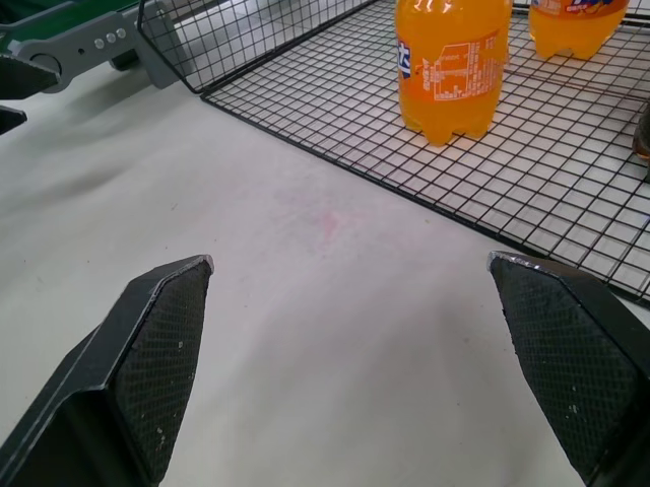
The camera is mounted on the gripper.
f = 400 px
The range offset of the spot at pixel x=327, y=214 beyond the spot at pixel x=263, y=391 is seven centimetres.
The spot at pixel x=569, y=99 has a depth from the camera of twenty-seven centimetres.
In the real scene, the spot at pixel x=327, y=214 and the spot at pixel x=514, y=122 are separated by fourteen centimetres, point to point.
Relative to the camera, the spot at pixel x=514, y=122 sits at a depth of twenty-six centimetres.
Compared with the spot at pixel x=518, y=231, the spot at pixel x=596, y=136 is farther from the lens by four centimetres.
